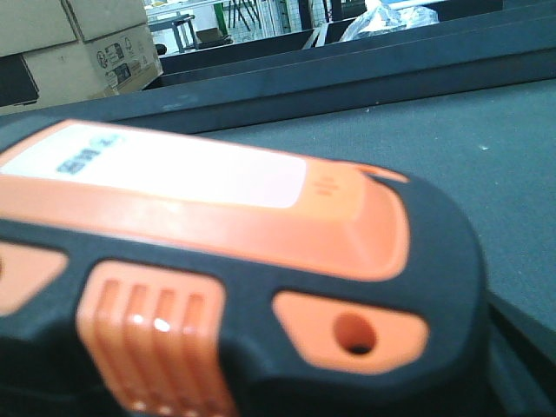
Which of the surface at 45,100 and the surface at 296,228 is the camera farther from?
the surface at 45,100
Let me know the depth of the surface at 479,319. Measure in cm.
6.1 centimetres
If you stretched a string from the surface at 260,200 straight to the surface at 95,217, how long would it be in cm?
2.6 centimetres
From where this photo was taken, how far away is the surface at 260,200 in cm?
7.5 centimetres
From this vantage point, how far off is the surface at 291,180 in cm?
8.1 centimetres
